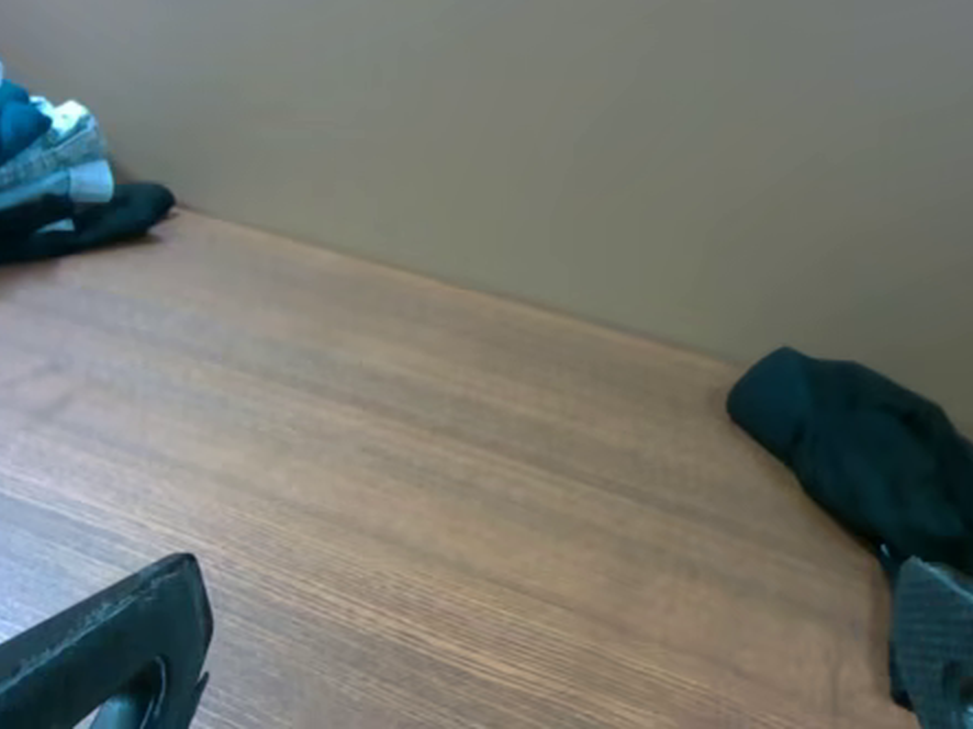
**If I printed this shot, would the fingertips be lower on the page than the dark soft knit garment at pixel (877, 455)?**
Yes.

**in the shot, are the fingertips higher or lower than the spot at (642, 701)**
The fingertips are higher in the shot.

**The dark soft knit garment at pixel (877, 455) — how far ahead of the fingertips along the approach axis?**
I'd say 30.3 centimeters.

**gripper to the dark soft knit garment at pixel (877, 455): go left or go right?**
Right for the dark soft knit garment at pixel (877, 455).

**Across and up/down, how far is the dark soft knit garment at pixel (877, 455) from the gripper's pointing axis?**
To line the gripper up with the dark soft knit garment at pixel (877, 455) in its own frame, it should move 19.3 centimeters to the right and 18.5 centimeters down.

